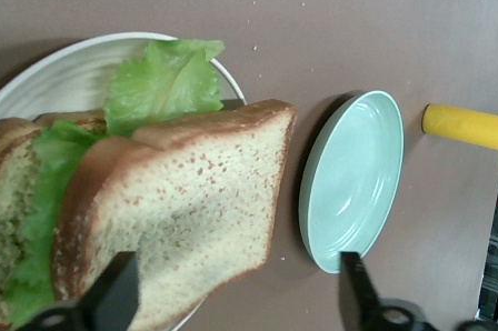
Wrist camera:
- shift to point the jaws at the green lettuce leaf at x=166, y=83: 4.7 centimeters left, 6.7 centimeters up
